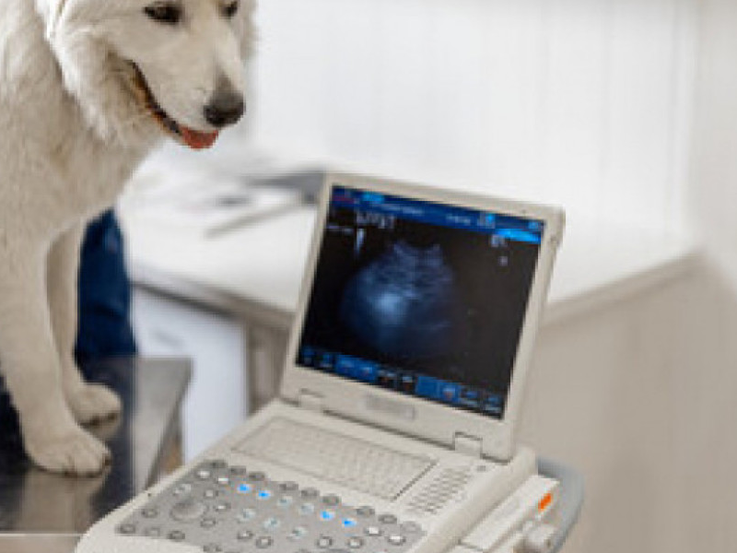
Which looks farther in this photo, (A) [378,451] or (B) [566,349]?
(B) [566,349]

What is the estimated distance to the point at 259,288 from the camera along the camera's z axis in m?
1.58

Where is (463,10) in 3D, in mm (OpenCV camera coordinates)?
(150, -419, 1940)

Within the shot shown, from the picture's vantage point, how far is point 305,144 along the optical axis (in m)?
2.26

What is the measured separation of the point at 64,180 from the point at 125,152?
0.06 m

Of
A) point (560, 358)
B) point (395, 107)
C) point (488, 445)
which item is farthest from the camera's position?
point (395, 107)

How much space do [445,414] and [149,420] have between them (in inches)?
14.7

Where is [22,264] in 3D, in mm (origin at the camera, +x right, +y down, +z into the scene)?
(-314, -11, 1099)

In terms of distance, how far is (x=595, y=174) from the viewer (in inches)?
73.1

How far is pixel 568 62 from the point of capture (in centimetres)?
184

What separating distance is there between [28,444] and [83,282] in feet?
1.40

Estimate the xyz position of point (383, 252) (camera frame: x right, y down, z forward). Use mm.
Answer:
(13, -21, 1064)

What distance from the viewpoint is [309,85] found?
7.27ft

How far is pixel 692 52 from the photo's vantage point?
1689 mm

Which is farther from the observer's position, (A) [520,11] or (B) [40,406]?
(A) [520,11]

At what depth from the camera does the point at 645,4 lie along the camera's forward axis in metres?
1.73

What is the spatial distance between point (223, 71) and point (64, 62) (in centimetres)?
14

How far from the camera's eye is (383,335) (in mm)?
1064

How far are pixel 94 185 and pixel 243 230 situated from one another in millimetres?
758

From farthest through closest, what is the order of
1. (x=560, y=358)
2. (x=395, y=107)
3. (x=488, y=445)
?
1. (x=395, y=107)
2. (x=560, y=358)
3. (x=488, y=445)

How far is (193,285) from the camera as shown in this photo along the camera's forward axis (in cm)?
164

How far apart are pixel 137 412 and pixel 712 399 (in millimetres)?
878

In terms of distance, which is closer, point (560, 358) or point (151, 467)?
point (151, 467)
